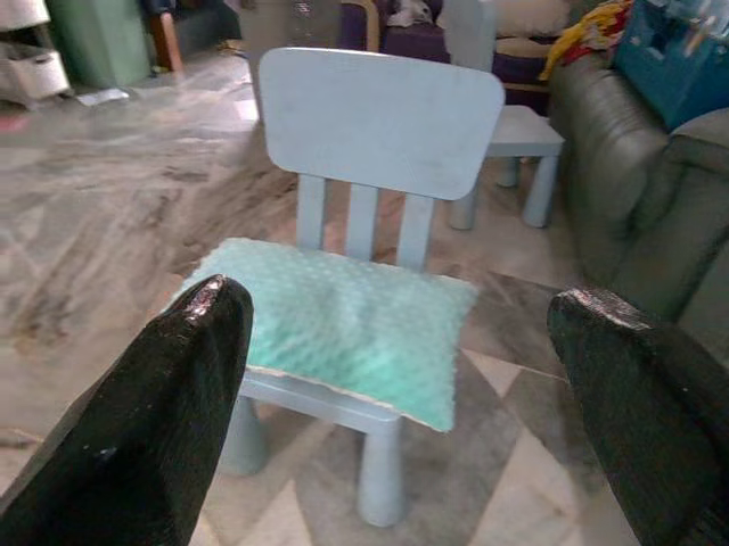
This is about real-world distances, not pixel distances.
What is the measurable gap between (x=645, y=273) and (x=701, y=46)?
438mm

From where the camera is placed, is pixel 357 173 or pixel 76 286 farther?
pixel 76 286

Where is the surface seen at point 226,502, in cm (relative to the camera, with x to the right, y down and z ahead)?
(-24.8, 41.4, 82.0)

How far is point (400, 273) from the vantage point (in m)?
0.719

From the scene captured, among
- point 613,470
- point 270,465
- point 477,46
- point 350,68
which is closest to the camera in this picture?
point 613,470

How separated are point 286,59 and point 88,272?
933 millimetres

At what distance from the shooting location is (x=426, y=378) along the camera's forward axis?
23.06 inches

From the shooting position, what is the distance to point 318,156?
74.7 cm

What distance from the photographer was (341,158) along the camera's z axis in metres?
0.738

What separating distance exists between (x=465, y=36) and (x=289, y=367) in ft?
3.303

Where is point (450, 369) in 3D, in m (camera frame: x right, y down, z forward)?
(0.108, 0.132, 0.606)

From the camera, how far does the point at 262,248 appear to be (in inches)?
30.07

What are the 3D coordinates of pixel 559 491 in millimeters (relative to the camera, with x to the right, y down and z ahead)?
(350, 409, 850)

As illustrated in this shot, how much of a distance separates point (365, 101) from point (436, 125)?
0.112m

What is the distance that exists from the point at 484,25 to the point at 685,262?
2.196 feet

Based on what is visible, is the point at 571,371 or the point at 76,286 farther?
the point at 76,286

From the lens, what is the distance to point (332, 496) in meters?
0.833

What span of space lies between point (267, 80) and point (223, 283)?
70.1 cm

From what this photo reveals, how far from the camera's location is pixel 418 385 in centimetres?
58.2

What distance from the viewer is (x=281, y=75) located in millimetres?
710

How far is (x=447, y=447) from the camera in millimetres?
909

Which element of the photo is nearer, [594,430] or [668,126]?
[594,430]

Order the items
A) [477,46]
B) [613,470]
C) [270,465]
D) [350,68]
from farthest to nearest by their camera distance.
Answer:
[477,46]
[270,465]
[350,68]
[613,470]
